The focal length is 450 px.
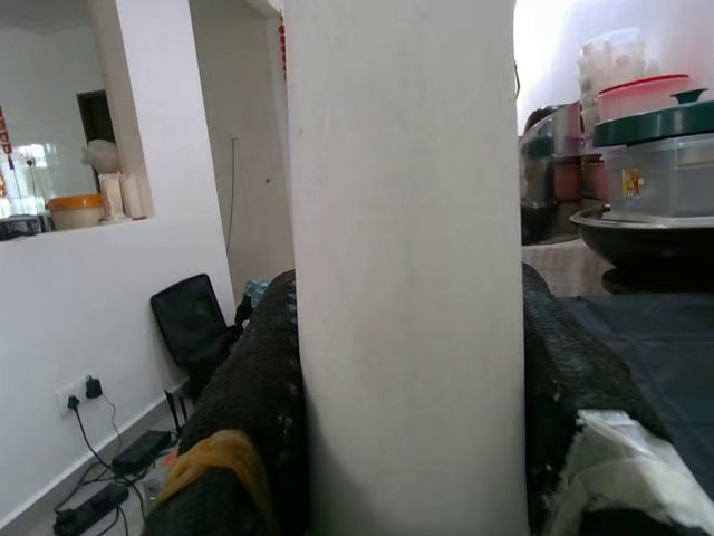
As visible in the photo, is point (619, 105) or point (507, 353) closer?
point (507, 353)

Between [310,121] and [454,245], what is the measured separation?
2.5 centimetres

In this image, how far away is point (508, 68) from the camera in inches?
2.40

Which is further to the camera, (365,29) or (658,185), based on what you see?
(658,185)

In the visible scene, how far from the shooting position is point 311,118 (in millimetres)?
60

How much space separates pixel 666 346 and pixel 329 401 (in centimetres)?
51.8

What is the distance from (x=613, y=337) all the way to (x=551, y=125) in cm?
77.1

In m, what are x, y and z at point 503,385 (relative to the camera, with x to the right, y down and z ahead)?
(0.019, 0.016, 0.060)

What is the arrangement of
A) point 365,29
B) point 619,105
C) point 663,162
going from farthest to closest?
point 619,105 > point 663,162 > point 365,29

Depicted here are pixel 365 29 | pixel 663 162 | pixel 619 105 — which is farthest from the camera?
pixel 619 105

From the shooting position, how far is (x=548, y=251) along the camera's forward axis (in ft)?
3.627

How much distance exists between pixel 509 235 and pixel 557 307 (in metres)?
0.017

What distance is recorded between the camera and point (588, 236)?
0.926 meters

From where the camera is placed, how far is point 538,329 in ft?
0.213

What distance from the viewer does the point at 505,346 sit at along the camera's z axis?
60 millimetres

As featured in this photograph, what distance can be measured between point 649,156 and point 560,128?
0.318 metres

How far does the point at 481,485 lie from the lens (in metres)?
0.059

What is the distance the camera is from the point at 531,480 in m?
0.060

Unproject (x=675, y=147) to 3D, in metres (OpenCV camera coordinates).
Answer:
(0.543, -0.199, 0.771)

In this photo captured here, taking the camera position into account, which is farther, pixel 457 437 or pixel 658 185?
pixel 658 185

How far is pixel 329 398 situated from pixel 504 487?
26 millimetres

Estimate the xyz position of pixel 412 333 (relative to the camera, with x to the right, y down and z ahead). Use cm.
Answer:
(0.7, 0.9, 5.6)

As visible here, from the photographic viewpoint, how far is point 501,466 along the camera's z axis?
6.0cm
